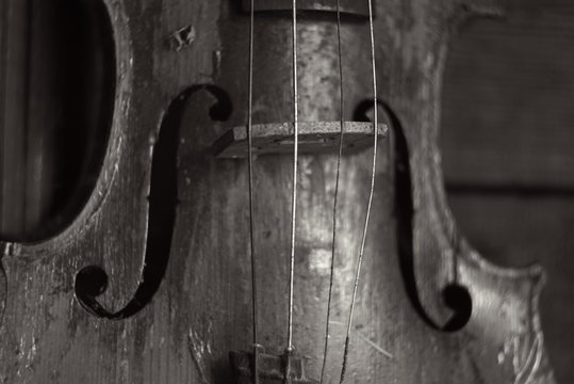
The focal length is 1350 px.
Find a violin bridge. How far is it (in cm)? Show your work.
Pixel: (306, 139)
Edges: (214, 143), (387, 130)
Size in the image = sqrt((387 - 214)^2 + (143 - 130)^2) = 173 px
Physical size ≈ 4.6 cm
Depth = focal length * physical size / size in the image = 1350 * 4.6 / 173 = 35.9 cm
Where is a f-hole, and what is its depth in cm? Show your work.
Pixel: (158, 211)
Edges: (107, 318), (209, 85)
Size in the image = sqrt((209 - 107)^2 + (318 - 85)^2) = 254 px
Physical size ≈ 6.9 cm
Depth = focal length * physical size / size in the image = 1350 * 6.9 / 254 = 36.7 cm
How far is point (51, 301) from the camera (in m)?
0.35
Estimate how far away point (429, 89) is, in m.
0.40
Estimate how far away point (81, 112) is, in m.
0.43
